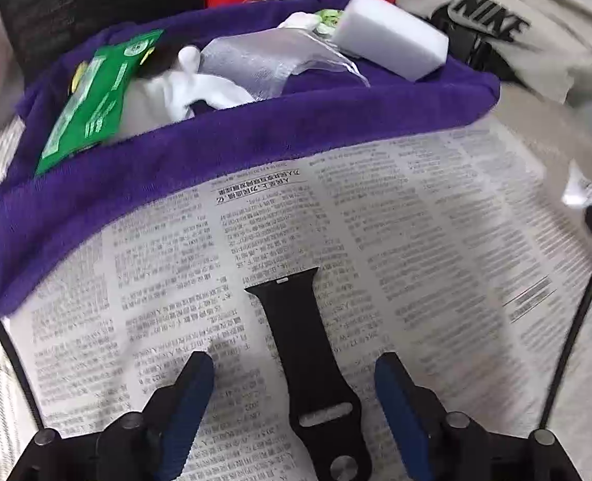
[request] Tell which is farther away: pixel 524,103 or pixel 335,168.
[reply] Pixel 524,103
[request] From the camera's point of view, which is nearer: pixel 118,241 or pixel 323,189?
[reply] Pixel 118,241
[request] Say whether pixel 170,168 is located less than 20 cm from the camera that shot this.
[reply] Yes
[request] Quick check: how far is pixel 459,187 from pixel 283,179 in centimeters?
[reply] 9.8 cm
